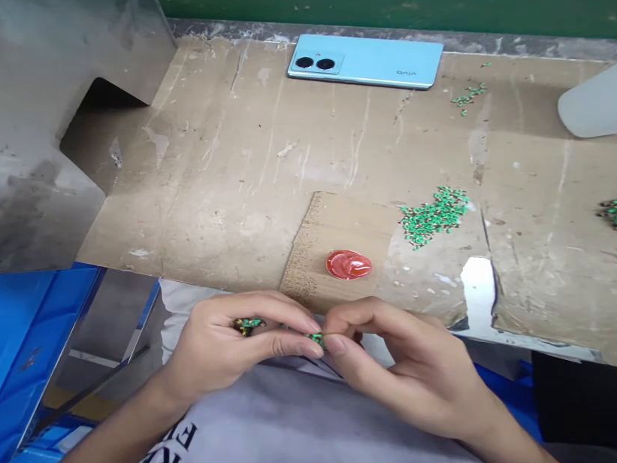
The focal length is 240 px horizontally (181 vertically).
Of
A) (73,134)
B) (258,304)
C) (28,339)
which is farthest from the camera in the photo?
(28,339)

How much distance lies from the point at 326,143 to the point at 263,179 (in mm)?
90

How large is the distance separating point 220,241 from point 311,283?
0.365 ft

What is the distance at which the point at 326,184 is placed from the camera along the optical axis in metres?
0.270

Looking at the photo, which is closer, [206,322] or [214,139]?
[206,322]

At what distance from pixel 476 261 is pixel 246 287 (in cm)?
23.0

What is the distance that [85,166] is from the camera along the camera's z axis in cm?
22.9

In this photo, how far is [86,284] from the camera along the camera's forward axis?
0.387 meters

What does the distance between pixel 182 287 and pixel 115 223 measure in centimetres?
16.9

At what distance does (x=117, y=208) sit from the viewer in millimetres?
228

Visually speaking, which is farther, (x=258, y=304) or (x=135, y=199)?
(x=135, y=199)

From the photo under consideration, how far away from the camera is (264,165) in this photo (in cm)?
26.2

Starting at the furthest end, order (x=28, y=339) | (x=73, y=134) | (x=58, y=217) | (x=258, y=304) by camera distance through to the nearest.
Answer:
(x=28, y=339)
(x=73, y=134)
(x=58, y=217)
(x=258, y=304)

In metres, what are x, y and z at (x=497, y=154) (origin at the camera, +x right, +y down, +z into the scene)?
(0.189, -0.107, 0.301)

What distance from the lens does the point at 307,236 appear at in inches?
10.04

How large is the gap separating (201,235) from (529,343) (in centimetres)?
33.8

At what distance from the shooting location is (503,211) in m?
0.293

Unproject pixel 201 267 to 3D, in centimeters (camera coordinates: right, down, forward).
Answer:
(-11.4, 5.2, 23.5)

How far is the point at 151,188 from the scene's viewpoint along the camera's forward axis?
23.7cm

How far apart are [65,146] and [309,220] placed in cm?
32.8

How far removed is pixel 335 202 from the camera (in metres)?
0.266

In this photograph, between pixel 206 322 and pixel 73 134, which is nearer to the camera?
pixel 206 322

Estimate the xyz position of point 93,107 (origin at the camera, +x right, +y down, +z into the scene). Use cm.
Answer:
(-27.1, -21.2, 23.8)
